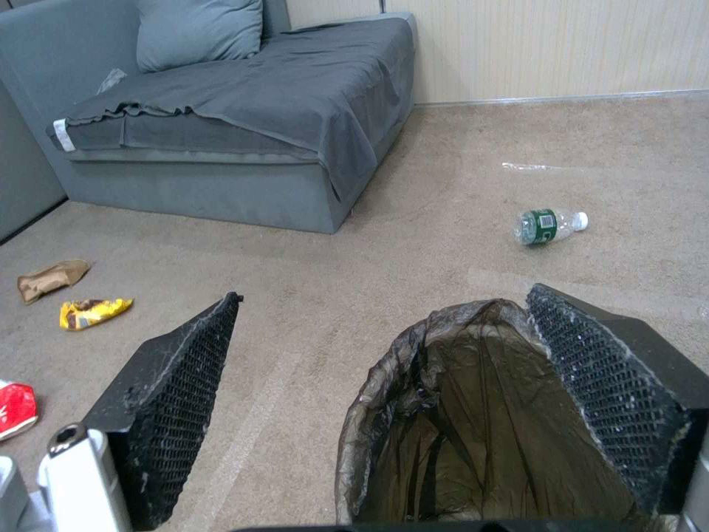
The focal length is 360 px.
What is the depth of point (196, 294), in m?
0.90
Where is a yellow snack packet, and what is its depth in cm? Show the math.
Position in the image: (77, 315)
Edge pixels: (60, 317), (125, 310)
Size in the image = √((125 − 60)² + (317 − 310)²) = 65 px
True size ≈ 16.2 cm
Distance from the camera = focal length × true size ÷ size in the image = 360 × 16.2 ÷ 65 = 89.7 cm
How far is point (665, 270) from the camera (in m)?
0.65
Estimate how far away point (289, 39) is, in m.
1.28
